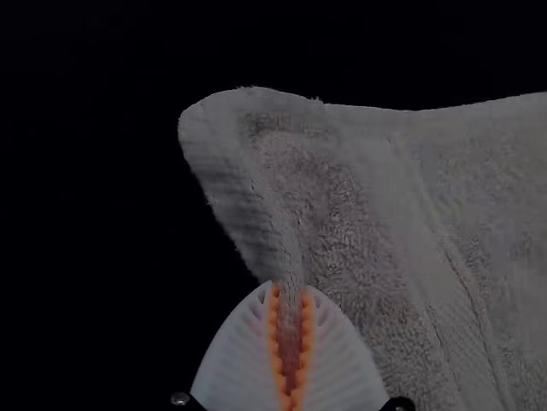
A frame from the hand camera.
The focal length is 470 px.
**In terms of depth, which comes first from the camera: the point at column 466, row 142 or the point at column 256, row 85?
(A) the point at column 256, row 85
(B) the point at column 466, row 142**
(A) the point at column 256, row 85

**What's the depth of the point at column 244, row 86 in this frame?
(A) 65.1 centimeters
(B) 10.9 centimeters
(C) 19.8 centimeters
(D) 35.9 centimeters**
(C) 19.8 centimeters

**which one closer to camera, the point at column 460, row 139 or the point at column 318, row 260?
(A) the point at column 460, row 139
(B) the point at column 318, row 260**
(B) the point at column 318, row 260

